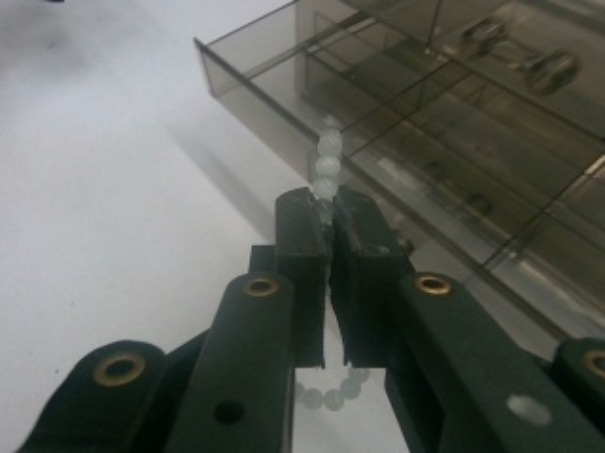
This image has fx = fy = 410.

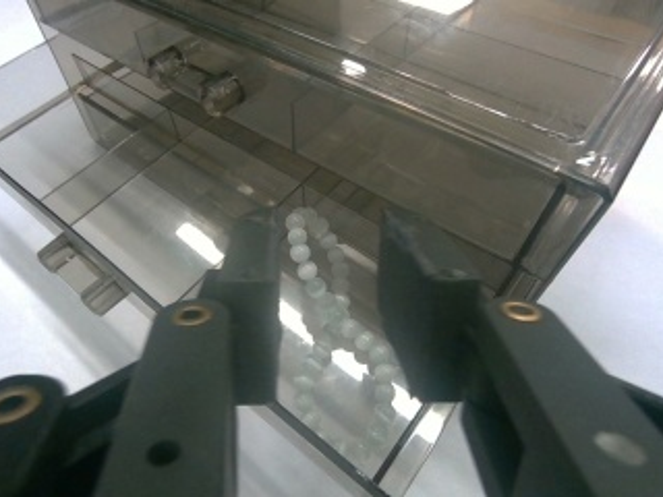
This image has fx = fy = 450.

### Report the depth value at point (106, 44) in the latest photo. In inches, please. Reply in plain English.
The estimated depth of point (106, 44) in the latest photo from the camera is 6.6 inches.

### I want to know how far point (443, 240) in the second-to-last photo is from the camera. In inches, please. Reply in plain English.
The estimated depth of point (443, 240) in the second-to-last photo from the camera is 4.7 inches.

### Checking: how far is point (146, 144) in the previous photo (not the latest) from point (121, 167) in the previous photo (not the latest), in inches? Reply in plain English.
A string stretched from point (146, 144) in the previous photo (not the latest) to point (121, 167) in the previous photo (not the latest) would measure 0.8 inches.

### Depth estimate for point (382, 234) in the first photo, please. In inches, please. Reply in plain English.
Looking through the camera, point (382, 234) in the first photo is about 3.4 inches away.

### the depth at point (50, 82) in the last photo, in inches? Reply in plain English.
Seen from the camera, point (50, 82) in the last photo lies at a depth of 7.9 inches.

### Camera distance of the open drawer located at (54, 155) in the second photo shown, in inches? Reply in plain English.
From the lens, the open drawer located at (54, 155) in the second photo shown is about 8.7 inches away.

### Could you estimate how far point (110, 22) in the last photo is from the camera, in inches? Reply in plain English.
From the lens, point (110, 22) in the last photo is about 6.2 inches away.

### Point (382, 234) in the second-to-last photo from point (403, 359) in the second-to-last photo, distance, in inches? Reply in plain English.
From point (382, 234) in the second-to-last photo to point (403, 359) in the second-to-last photo it is 1.0 inches.

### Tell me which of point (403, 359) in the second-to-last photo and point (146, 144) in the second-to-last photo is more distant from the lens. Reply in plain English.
Between point (403, 359) in the second-to-last photo and point (146, 144) in the second-to-last photo, the greater distance from the camera belongs to point (146, 144) in the second-to-last photo.

